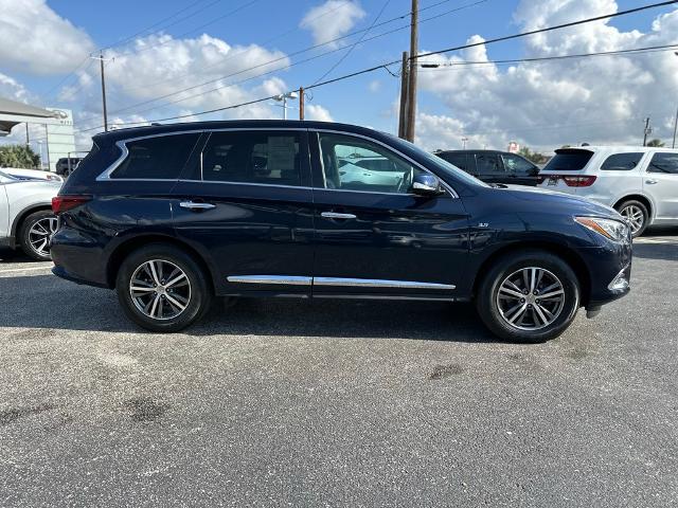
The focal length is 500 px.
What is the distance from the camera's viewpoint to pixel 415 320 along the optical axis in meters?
4.80

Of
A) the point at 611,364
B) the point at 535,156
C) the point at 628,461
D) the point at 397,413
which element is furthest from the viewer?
the point at 535,156

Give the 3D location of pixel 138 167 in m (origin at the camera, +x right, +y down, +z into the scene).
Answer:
(-1.75, -0.75, 4.34)

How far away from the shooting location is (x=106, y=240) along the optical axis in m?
4.27

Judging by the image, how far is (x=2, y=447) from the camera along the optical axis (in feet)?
8.82

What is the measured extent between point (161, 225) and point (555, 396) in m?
3.28

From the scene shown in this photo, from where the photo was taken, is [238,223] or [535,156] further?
[535,156]

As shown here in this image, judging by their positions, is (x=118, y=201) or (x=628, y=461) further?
(x=118, y=201)

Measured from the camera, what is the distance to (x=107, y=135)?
176 inches

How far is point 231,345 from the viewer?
13.5ft

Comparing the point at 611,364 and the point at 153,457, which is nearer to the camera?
the point at 153,457

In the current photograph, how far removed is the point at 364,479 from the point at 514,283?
233 cm

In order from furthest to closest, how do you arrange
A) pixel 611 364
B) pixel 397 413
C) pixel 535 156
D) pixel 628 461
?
1. pixel 535 156
2. pixel 611 364
3. pixel 397 413
4. pixel 628 461

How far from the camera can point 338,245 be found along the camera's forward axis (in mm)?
4062

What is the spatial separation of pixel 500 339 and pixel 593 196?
6.06 meters

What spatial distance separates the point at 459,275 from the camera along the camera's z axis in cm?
408

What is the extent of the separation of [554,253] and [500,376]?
120 cm

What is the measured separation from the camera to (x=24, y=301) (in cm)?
538

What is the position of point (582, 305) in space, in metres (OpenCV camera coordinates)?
(2.05, 0.43, 4.20)

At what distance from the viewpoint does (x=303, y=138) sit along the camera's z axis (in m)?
4.21

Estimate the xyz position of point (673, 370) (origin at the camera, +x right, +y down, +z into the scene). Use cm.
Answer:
(248, 87, 369)

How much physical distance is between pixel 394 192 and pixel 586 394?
201 cm

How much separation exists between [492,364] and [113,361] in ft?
9.48
